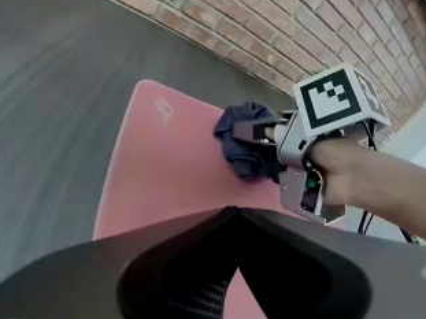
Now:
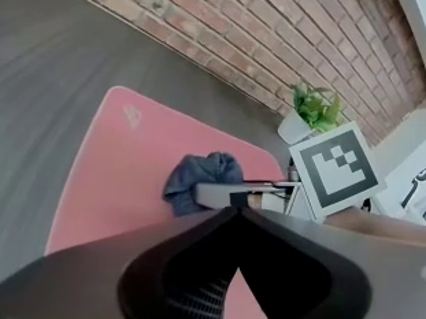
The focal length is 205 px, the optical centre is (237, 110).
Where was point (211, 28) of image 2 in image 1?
[230, 17]
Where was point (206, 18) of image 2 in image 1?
[224, 7]
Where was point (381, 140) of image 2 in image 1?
[401, 126]
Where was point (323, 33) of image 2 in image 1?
[343, 18]
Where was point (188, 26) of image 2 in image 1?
[206, 17]
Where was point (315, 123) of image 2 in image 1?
hidden
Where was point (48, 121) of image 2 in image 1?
[78, 119]
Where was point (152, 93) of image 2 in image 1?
[179, 86]
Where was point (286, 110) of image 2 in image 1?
hidden
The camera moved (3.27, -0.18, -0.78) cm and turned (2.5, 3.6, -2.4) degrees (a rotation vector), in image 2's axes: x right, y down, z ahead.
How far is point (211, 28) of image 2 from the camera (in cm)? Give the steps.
Match in image 1: (230, 17)
Lens distortion: too large to triangulate
Depth ≈ 61.5 cm
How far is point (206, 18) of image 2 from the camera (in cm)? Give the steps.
Match in image 1: (224, 7)
Lens distortion: too large to triangulate
Depth ≈ 59.4 cm
